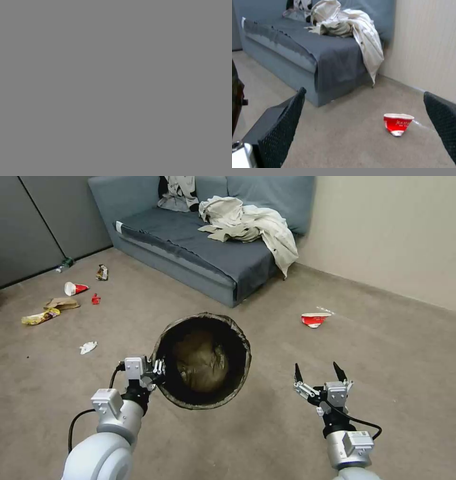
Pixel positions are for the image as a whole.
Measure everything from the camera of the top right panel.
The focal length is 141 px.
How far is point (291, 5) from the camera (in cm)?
166.2
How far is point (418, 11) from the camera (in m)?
1.069
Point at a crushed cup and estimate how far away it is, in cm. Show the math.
Location: (397, 124)
Edge pixels: (384, 125), (409, 125)
Span in the image = 409 - 384 = 25 px
Real span ~ 12.7 cm
Distance from the camera = focal length * real span / span in the image = 141 * 12.7 / 25 = 71.6 cm
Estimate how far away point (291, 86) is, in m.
1.038
